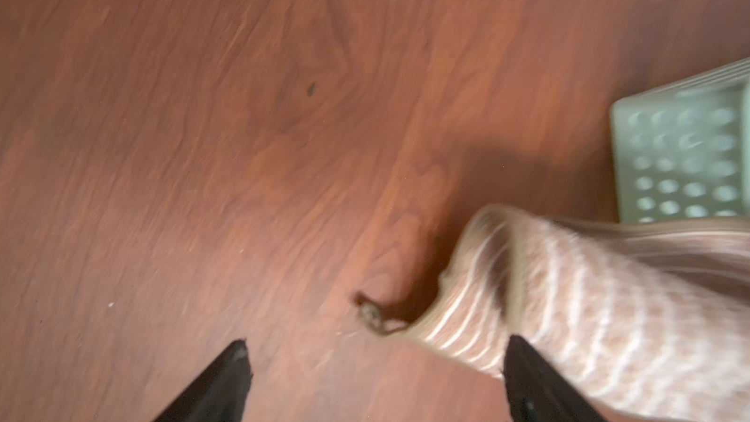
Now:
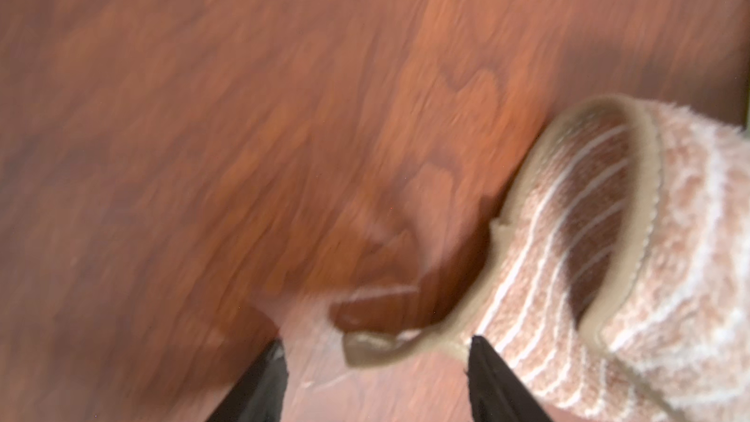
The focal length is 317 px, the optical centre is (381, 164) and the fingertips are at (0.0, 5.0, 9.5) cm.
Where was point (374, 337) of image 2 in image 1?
[374, 319]
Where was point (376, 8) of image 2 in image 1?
[381, 138]
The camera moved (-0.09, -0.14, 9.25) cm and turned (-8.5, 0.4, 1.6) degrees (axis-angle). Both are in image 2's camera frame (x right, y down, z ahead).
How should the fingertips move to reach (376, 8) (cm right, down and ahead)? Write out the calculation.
Match in image 1: (381, 138)
Lens distortion: small, but non-square pixels can throw off triangulation
Depth ≈ 8.6 cm
Right of the camera ≈ -0.1 cm
Down from the camera ≈ -3.9 cm
From the fingertips = (right, down, depth) - fingertips = (-0.1, -3.9, 8.6) - (0.0, 5.0, 9.5) = (-0.1, -8.9, -0.9) cm
Between the fingers? no
